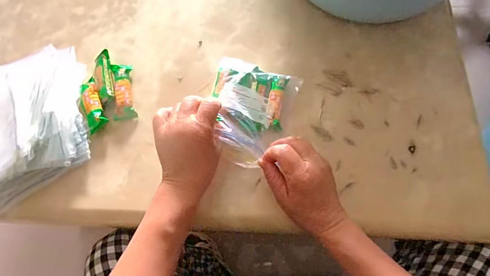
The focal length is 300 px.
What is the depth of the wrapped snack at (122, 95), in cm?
44.8
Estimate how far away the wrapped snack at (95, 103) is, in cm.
44.2
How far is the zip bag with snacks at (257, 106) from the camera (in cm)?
41.2
